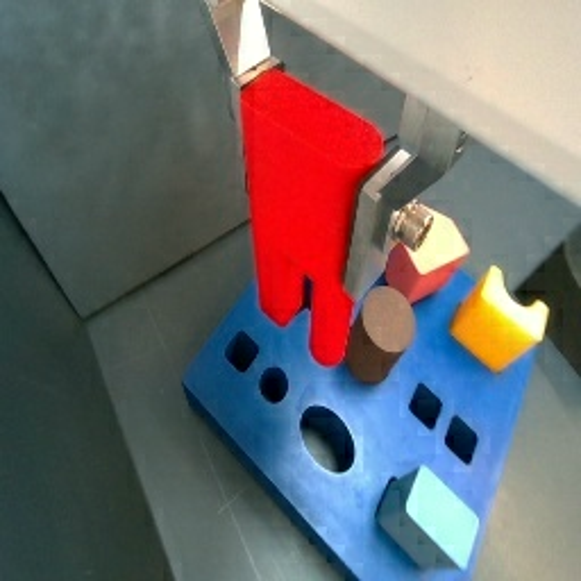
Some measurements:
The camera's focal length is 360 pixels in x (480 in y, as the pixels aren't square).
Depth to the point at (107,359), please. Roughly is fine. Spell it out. thirty-two centimetres
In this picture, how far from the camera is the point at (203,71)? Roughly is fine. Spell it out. thirty-four centimetres
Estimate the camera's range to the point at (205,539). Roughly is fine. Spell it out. twenty-eight centimetres
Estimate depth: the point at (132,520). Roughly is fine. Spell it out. twenty-five centimetres
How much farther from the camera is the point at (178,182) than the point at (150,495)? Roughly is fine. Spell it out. seven centimetres
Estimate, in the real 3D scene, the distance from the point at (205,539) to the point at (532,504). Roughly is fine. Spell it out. twenty-nine centimetres
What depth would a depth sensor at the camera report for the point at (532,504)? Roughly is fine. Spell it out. thirty-two centimetres
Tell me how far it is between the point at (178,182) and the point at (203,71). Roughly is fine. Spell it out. eight centimetres
